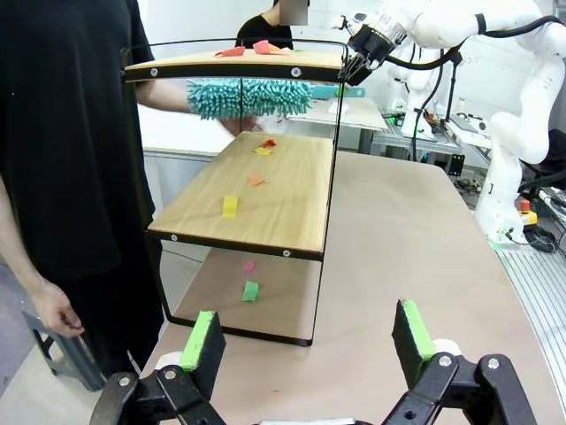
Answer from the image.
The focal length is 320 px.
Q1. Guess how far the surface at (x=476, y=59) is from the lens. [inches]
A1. 106.4 inches from the camera.

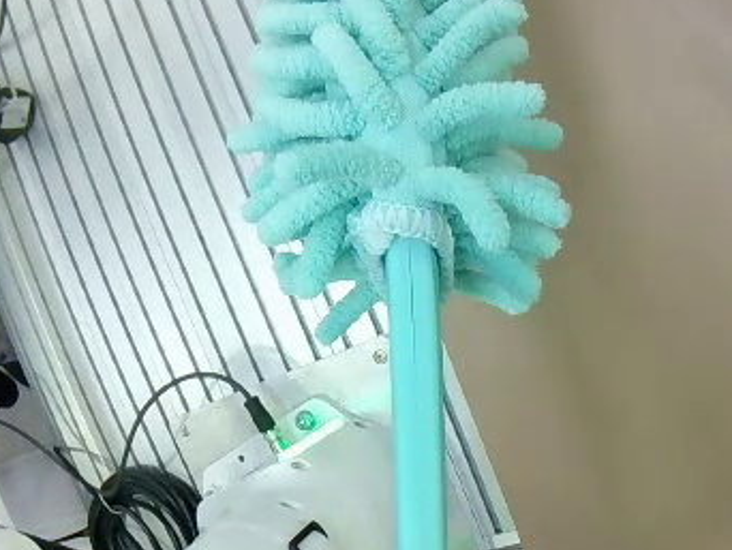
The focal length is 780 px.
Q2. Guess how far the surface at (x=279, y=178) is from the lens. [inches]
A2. 5.7 inches from the camera.

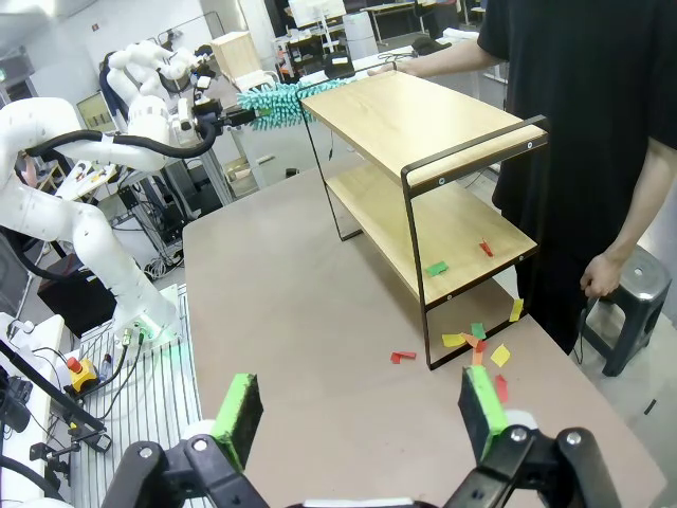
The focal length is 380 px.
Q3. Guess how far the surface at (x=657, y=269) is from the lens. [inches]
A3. 40.4 inches from the camera.

